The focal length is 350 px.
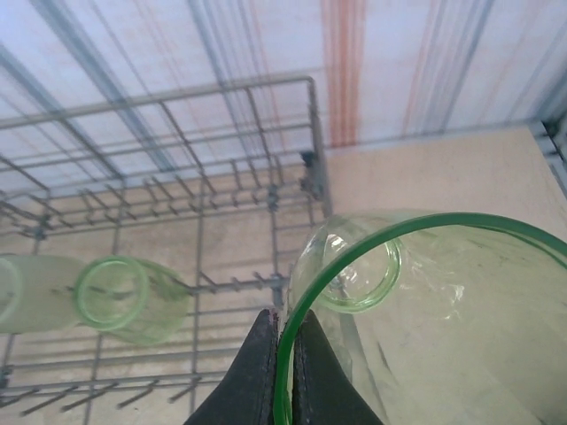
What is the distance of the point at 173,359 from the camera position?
1.268 feet

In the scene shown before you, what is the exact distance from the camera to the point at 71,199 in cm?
50.7

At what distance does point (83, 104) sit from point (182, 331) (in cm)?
29.4

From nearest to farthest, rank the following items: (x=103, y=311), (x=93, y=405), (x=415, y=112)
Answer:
(x=103, y=311) < (x=93, y=405) < (x=415, y=112)

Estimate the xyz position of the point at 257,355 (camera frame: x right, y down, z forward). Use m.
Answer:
(-0.005, 0.029, 0.070)

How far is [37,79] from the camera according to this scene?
1.250ft

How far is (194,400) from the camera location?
1.198 feet

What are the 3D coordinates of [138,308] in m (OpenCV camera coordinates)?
(-0.118, 0.081, 0.287)

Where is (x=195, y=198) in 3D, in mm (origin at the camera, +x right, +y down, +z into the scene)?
(-118, -16, 478)

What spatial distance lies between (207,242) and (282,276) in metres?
0.111

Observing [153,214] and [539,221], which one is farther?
[153,214]

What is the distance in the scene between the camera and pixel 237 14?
0.330 m

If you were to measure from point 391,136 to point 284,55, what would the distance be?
8.05 inches

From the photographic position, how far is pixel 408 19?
34.2cm

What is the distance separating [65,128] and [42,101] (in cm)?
4.8

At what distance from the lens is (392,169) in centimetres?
45.8

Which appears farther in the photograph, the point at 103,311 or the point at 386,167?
the point at 386,167

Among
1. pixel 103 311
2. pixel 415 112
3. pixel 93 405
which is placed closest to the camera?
pixel 103 311

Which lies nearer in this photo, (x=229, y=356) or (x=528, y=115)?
(x=229, y=356)

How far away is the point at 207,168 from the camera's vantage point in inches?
19.83

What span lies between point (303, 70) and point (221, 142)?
6.22 inches

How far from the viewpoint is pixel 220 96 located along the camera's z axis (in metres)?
0.417

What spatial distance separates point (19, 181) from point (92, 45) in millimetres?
295
